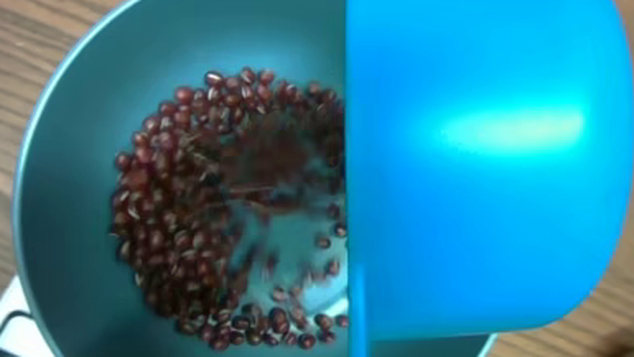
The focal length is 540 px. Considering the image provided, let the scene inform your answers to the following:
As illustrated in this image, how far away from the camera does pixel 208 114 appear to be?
0.711 ft

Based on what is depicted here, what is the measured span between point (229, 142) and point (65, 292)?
0.081 meters

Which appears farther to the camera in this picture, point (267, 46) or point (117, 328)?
point (267, 46)

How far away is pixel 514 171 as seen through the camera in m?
0.084

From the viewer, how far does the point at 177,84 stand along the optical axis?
214 millimetres

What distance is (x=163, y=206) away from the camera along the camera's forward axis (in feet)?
0.684

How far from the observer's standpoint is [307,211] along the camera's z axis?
8.85 inches

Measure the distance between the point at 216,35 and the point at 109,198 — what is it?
2.80 inches

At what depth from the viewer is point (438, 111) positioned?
8.3 centimetres

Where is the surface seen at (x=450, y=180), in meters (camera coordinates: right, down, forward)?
(0.021, 0.000, 0.084)

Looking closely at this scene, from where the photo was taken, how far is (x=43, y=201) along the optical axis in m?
0.165

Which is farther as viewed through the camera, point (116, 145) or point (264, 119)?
point (264, 119)

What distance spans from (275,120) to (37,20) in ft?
0.399

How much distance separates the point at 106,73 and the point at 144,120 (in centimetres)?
3.4

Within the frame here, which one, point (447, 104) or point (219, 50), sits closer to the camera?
point (447, 104)

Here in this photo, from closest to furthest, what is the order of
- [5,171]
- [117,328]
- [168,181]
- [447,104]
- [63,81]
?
[447,104] < [63,81] < [117,328] < [168,181] < [5,171]

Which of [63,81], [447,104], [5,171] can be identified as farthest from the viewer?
[5,171]

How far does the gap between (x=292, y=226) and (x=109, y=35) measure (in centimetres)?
9.8

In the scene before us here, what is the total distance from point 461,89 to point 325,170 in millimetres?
146

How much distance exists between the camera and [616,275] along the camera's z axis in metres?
0.321

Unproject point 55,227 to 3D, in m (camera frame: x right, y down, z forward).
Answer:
(-0.079, 0.015, 0.171)

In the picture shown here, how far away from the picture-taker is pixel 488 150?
0.084 meters

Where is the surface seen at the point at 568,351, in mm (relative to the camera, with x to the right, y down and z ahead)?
(155, 106, 308)
